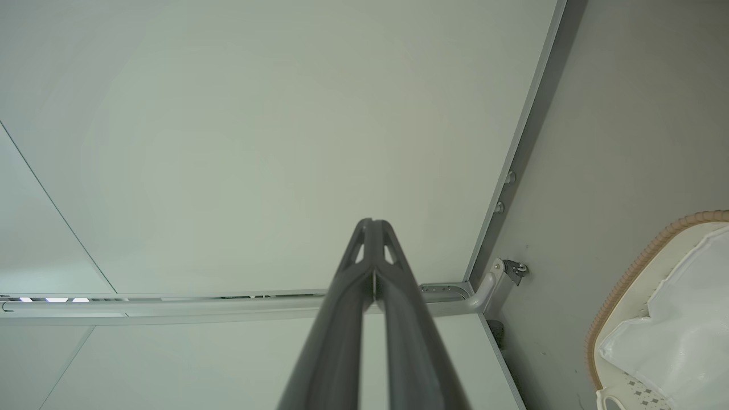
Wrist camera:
Along the camera's viewing axis, the rail at (170, 306) is 744 mm out.
In this image, the depth of pixel (664, 267) is roughly 285 mm.
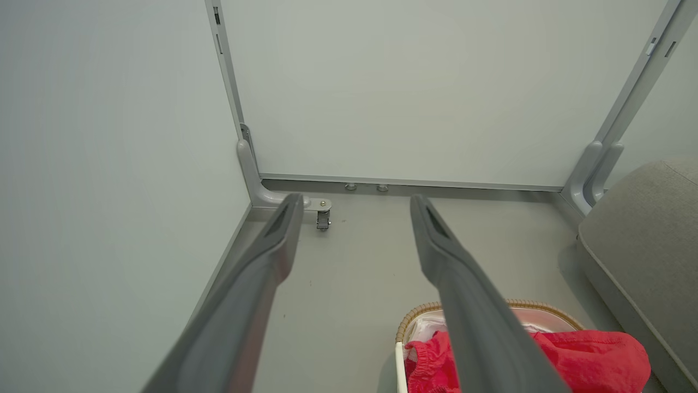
Along the camera's viewing axis, the seat at (637, 246) is 426 mm out.
In this image, the depth of the basket at (413, 318) is roughly 375 mm.
